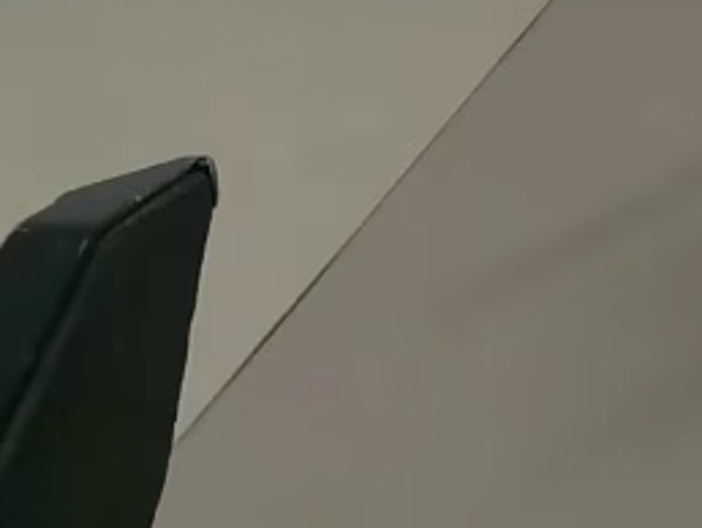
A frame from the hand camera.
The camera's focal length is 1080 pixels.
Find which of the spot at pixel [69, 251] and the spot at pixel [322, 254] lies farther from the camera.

the spot at pixel [322, 254]

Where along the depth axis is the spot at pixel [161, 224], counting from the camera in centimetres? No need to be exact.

about 9 cm

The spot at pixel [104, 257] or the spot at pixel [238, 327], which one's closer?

the spot at pixel [104, 257]

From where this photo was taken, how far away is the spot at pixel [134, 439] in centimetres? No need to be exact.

about 8 cm

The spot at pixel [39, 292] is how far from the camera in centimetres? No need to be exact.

about 7 cm

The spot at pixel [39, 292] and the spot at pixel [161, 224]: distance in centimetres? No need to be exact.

about 2 cm

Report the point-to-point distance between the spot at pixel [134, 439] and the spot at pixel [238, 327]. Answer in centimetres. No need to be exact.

about 35 cm

